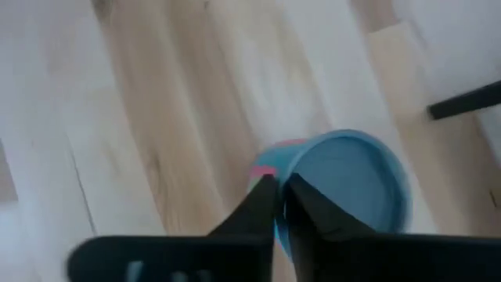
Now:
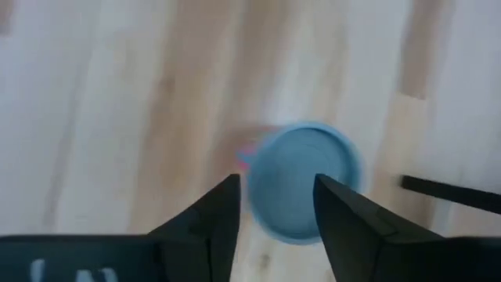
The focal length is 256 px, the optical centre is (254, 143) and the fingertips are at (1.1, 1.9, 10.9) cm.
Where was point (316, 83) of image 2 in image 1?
[285, 79]
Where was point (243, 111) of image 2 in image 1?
[232, 142]
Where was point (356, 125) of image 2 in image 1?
[347, 92]
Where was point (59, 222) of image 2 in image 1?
out of view
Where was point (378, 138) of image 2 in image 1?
[377, 92]
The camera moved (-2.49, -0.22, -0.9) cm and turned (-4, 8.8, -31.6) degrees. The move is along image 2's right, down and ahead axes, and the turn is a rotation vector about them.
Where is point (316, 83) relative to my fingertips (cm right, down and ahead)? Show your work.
In image 1: (285, 79)
Lens distortion: small
Corrected for the turn = (285, 79) rotated by (4, -8.8, 31.6) degrees = (281, 77)
Shift in x = 281 - 316 = -35 px
Pixels from centre = 281 - 254 = 27 px
Depth = (focal length × move right - pixels from centre × move ahead) / shift = (256 × (-2.49) - 27 × (-0.9)) / (-35) = (-637.44 - (-24.3)) / (-35) = -613.14 / (-35) = 17.5 cm
Right of the camera = (x - centre x) × depth / focal length = (316 - 254) × 17.5 / 256 = 4.2 cm
Down from the camera = (y - centre y) × depth / focal length = (83 - 143) × 17.5 / 256 = -4.1 cm
From the fingertips = (right, down, depth) - fingertips = (4.2, -4.1, 17.5) - (1.1, 1.9, 10.9) = (3.1, -6.0, 6.6) cm
Between the fingers? no
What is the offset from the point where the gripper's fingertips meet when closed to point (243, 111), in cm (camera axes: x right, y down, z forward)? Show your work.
In image 1: (232, 142)
Lens distortion: small
Corrected for the turn = (232, 142) rotated by (4, -8.8, 31.6) degrees = (202, 102)
Shift in x = 202 - 243 = -41 px
Pixels from centre = 202 - 254 = -52 px
Depth = (focal length × move right - pixels from centre × move ahead) / shift = (256 × (-2.49) - (-52) × (-0.9)) / (-41) = (-637.44 - 46.8) / (-41) = -684.24 / (-41) = 16.7 cm
Right of the camera = (x - centre x) × depth / focal length = (243 - 254) × 16.7 / 256 = -0.7 cm
Down from the camera = (y - centre y) × depth / focal length = (111 - 143) × 16.7 / 256 = -2.1 cm
From the fingertips = (right, down, depth) - fingertips = (-0.7, -2.1, 16.7) - (1.1, 1.9, 10.9) = (-1.8, -4.0, 5.8) cm
Between the fingers? no
